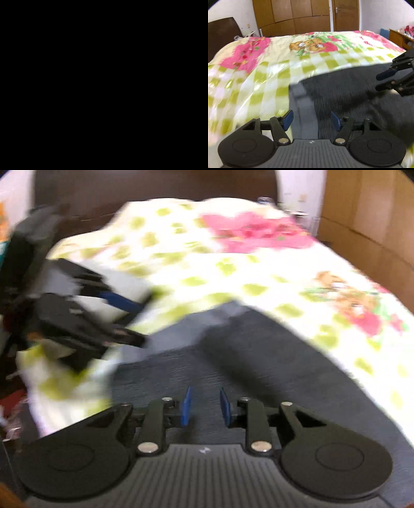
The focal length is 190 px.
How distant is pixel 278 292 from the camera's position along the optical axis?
1.487 ft

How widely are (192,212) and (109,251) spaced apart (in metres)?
0.36

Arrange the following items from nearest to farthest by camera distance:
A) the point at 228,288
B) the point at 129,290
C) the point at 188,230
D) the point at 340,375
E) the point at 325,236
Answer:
the point at 340,375, the point at 129,290, the point at 228,288, the point at 188,230, the point at 325,236

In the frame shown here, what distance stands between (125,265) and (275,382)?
50.2 cm

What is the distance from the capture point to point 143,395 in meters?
0.23

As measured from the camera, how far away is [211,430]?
205 millimetres

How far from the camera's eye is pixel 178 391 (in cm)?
24.4

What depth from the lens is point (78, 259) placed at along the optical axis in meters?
0.53

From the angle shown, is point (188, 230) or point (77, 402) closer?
point (77, 402)

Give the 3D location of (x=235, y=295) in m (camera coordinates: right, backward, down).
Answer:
(0.072, -0.428, -0.111)

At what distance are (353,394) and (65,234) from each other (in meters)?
1.07

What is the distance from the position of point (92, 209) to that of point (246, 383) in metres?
0.91

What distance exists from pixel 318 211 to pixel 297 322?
2.19 m

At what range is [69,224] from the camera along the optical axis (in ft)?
1.84

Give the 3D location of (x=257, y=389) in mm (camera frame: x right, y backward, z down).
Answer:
(72, -247, 61)

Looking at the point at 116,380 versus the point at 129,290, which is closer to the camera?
the point at 116,380

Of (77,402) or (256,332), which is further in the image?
(256,332)

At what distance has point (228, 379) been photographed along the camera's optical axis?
0.26 m

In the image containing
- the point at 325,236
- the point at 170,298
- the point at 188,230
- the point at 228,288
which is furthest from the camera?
the point at 325,236

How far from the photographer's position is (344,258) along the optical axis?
1540 millimetres

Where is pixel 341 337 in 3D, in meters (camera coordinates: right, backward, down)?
(0.302, -0.344, -0.015)

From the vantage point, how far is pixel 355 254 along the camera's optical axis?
4.640 ft

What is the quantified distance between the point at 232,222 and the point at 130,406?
2.879 ft
